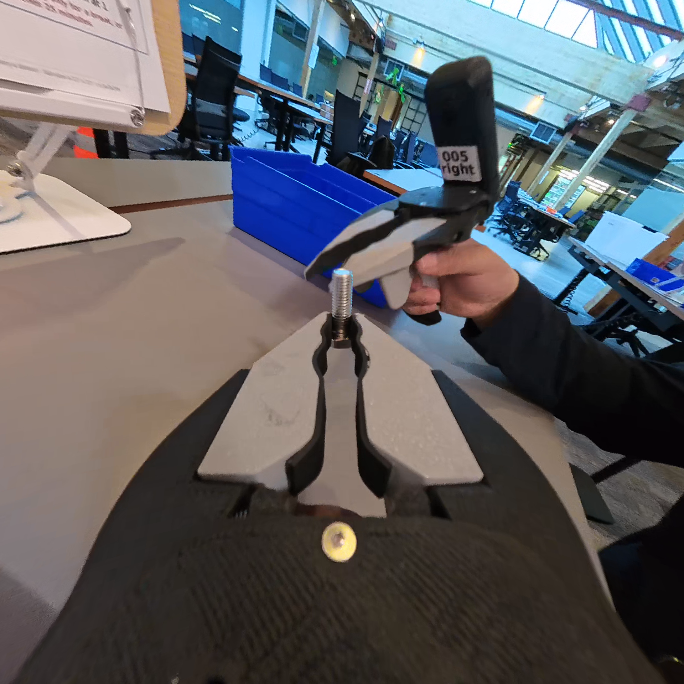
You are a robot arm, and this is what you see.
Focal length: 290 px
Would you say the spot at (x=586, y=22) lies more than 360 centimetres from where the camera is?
Yep

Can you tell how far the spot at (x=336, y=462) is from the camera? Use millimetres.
204 millimetres

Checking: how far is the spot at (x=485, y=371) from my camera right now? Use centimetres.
37.2 centimetres

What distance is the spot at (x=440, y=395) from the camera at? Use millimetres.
86 millimetres

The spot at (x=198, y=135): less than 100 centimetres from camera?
Nope

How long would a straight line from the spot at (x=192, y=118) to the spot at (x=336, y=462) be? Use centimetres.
308.2 centimetres

